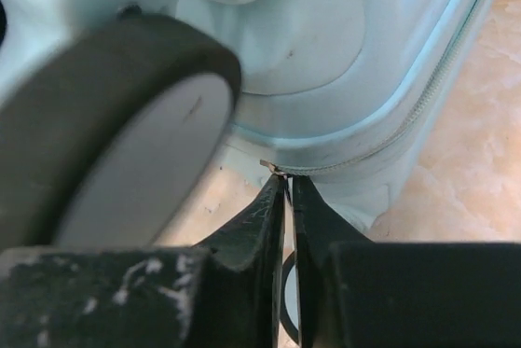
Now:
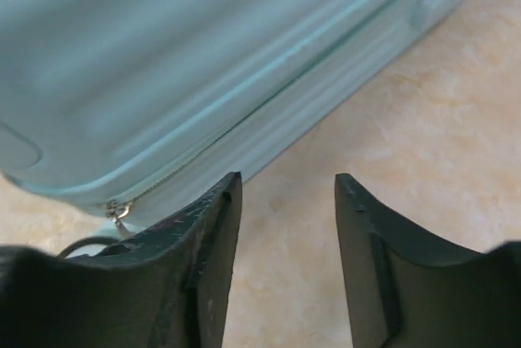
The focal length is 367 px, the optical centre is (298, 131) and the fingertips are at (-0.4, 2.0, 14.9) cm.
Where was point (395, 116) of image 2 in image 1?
[517, 37]
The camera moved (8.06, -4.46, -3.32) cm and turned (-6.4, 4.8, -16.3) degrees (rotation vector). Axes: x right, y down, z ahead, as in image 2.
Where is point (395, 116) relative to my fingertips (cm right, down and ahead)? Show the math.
Same point in image 1: (517, 37)
Lens distortion: small
With the camera's turn undone = (517, 37) rotated by (6.4, -4.8, 16.3) degrees = (505, 59)
Disparity in x = 505 - 395 = 110 px
Pixels from centre = 505 - 298 = 207 px
Depth = (focal length × move right - pixels from centre × move ahead) / disparity = (367 × 8.06 - 207 × (-3.32)) / 110 = (2958.02 - (-687.24)) / 110 = 3645.26 / 110 = 33.1 cm
Right of the camera = (x - centre x) × depth / focal length = (395 - 298) × 33.1 / 367 = 8.7 cm
Down from the camera = (y - centre y) × depth / focal length = (116 - 131) × 33.1 / 367 = -1.4 cm
Offset = (right, down, depth) - fingertips = (8.7, -1.4, 33.1) - (-0.4, 2.0, 14.9) = (9.1, -3.4, 18.2) cm
Would closing now pinch that exact spot? no
